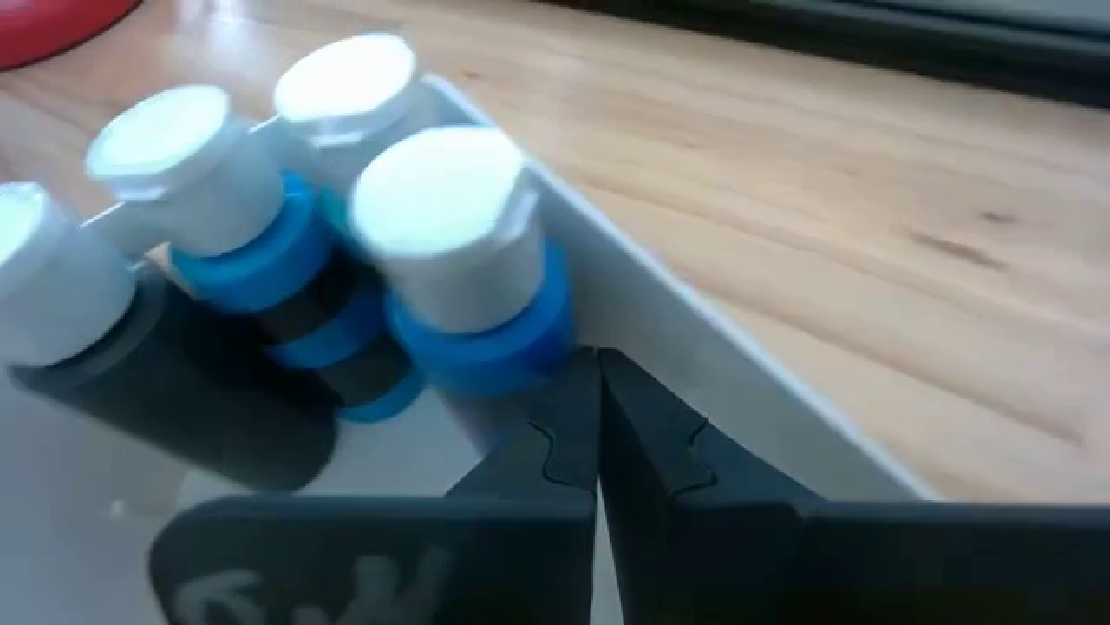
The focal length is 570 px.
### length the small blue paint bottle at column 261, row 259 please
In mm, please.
94mm

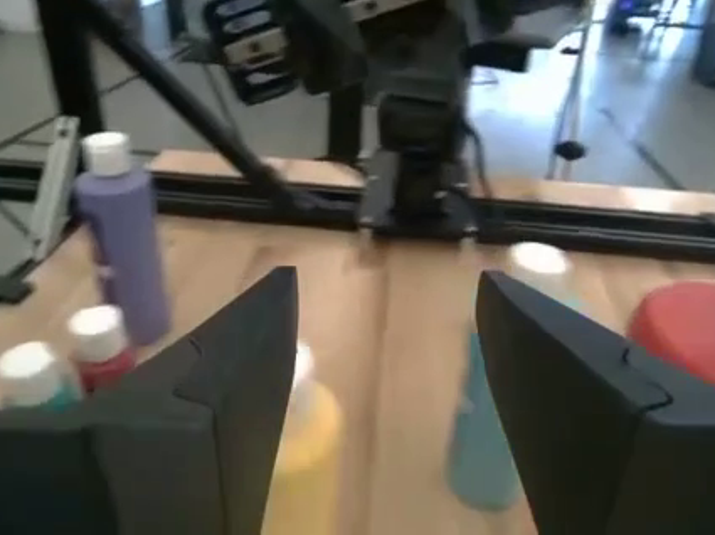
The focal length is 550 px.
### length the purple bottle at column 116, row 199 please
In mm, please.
165mm

